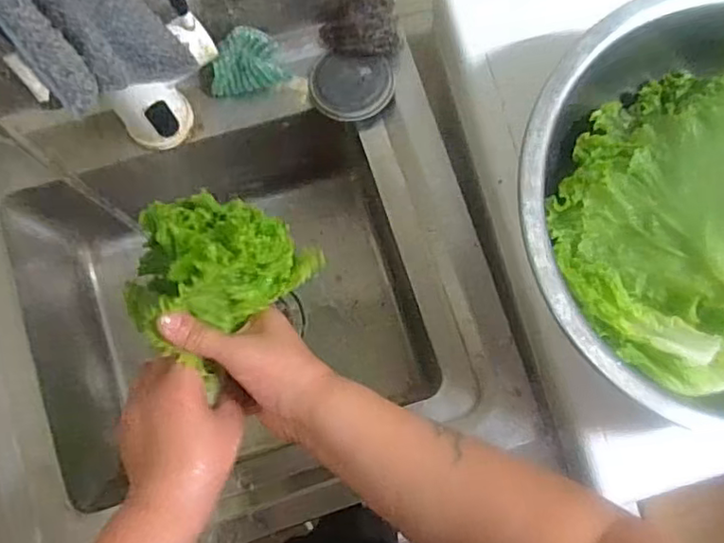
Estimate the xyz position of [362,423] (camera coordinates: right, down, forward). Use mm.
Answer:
(2, 100, 407)

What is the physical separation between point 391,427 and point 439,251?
26.3 cm

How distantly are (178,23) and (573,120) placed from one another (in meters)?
0.36

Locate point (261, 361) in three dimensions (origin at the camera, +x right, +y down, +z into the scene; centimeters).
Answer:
(-6.7, 6.3, 43.9)

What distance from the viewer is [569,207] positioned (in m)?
0.52

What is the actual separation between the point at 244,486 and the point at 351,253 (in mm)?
320

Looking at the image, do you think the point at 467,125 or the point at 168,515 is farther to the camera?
the point at 467,125

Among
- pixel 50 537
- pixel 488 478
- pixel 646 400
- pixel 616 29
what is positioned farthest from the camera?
pixel 50 537

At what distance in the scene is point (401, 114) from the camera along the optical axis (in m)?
0.66

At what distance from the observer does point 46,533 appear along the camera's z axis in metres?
0.60

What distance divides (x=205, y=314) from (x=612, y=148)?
0.35m

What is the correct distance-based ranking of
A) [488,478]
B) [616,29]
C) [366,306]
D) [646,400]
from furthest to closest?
[366,306] > [616,29] > [646,400] > [488,478]

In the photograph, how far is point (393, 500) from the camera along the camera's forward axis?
0.39 m

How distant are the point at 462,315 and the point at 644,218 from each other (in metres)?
0.19

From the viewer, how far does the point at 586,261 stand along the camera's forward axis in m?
0.51

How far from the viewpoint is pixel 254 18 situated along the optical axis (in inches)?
25.53

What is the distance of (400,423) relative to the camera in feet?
1.32

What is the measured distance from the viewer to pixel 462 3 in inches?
24.77

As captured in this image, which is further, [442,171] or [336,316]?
[336,316]

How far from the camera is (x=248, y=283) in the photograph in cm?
48.3

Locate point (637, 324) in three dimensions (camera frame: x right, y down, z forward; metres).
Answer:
(0.232, 0.044, 0.504)

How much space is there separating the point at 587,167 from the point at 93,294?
60.9 centimetres

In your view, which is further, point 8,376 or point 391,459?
point 8,376
